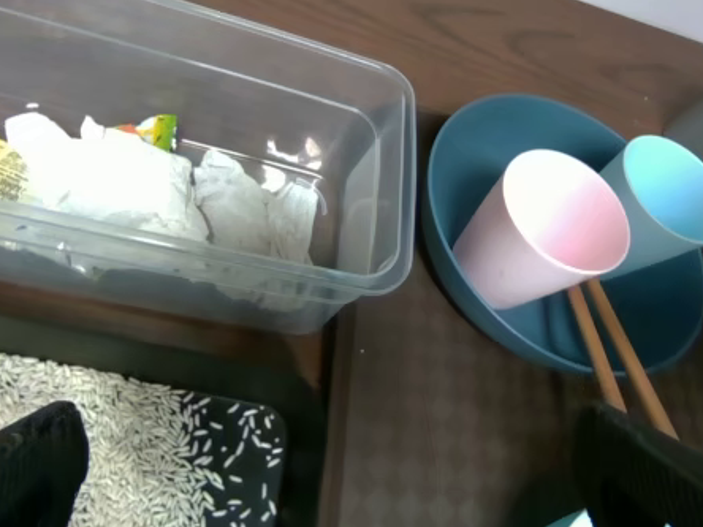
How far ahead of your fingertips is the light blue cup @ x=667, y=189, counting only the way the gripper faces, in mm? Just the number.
247
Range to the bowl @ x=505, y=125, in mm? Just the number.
377
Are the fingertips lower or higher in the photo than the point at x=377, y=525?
higher
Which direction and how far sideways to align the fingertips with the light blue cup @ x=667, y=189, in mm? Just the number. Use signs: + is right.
224
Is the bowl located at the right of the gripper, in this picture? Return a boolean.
true
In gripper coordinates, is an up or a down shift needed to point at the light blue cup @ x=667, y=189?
down
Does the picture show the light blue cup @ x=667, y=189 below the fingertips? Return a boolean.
false
